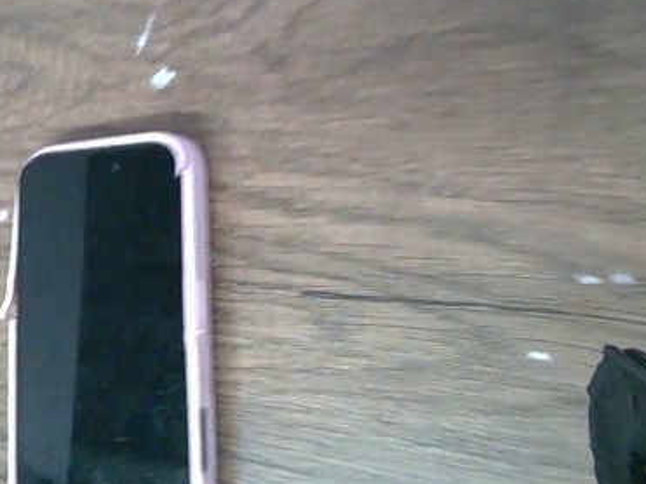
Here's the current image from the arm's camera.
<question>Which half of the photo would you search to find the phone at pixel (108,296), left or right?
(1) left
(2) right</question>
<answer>1</answer>
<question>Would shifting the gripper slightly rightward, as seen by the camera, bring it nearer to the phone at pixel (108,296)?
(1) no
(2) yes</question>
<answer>1</answer>
